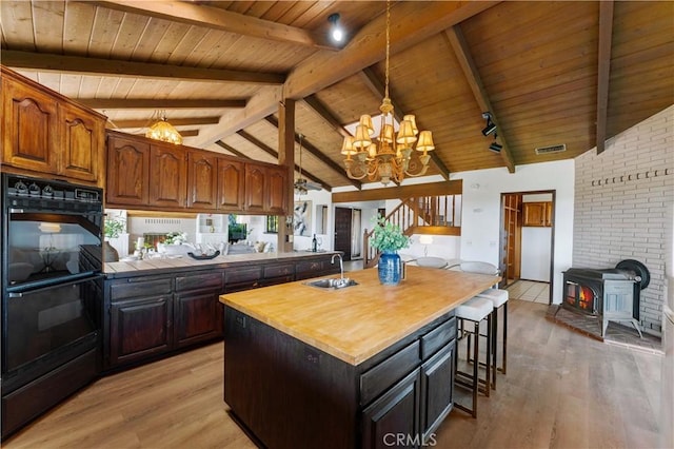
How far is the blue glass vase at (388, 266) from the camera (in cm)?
233.4
